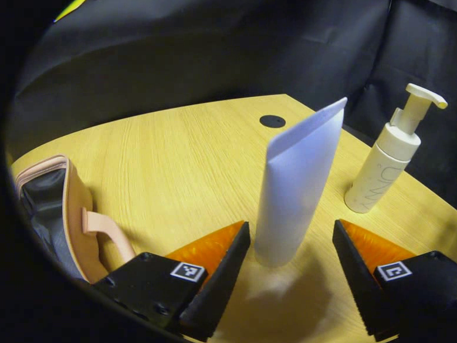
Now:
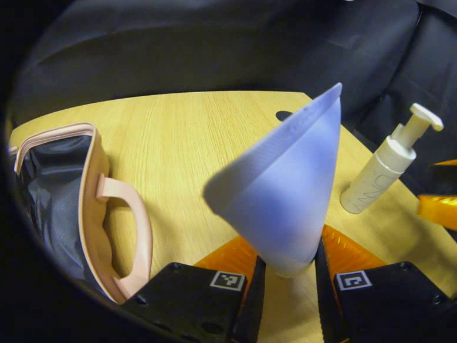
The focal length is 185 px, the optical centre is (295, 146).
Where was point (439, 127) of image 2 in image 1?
[443, 104]
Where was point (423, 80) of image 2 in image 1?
[404, 64]
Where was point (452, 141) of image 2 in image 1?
[442, 122]
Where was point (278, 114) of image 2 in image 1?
[262, 119]
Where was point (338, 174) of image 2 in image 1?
[338, 174]
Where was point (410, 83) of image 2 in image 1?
[392, 69]
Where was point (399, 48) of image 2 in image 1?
[375, 36]
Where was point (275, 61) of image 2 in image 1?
[250, 65]
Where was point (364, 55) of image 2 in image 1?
[340, 48]
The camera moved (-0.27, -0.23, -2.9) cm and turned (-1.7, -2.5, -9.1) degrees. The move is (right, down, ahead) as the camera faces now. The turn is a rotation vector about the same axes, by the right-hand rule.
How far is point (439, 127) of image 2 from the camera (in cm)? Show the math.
Same point in image 1: (443, 104)
Lens distortion: too large to triangulate
Estimated depth ≈ 13.7 cm
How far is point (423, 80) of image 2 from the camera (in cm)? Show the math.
Same point in image 1: (404, 64)
Lens distortion: too large to triangulate
Estimated depth ≈ 56.0 cm
